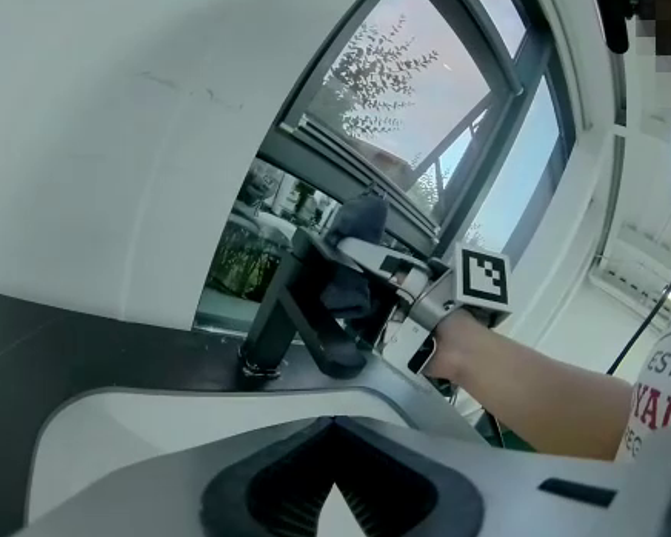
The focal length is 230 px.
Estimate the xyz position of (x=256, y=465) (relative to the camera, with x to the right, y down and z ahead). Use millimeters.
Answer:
(-25, 61, 55)

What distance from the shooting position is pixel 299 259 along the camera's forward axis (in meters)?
0.234

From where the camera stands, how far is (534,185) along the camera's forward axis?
1.288m

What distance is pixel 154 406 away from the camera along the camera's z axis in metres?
0.164

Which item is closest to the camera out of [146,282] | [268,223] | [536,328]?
[146,282]

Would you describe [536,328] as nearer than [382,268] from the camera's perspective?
No

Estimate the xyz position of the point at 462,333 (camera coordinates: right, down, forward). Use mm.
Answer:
(118, 57, 194)

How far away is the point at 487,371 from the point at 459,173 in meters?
0.911

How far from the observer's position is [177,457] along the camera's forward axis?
0.052 meters

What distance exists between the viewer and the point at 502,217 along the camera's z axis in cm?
127.3

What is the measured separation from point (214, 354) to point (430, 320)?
9.95 inches

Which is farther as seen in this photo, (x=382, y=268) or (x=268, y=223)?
(x=268, y=223)

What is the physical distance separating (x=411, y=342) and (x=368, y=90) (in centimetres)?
68.7

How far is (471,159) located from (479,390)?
3.209ft

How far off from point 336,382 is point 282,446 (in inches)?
11.62

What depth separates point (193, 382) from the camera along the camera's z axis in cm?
20.8

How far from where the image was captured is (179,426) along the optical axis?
0.162 meters

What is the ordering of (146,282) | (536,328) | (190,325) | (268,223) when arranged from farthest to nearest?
(536,328), (268,223), (190,325), (146,282)

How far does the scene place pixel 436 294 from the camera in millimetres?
202

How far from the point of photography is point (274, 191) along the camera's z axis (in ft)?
2.142

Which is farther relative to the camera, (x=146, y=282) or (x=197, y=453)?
(x=146, y=282)

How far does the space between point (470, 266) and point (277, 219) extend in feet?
2.040

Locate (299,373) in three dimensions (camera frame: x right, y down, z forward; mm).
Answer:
(-52, 150, 309)
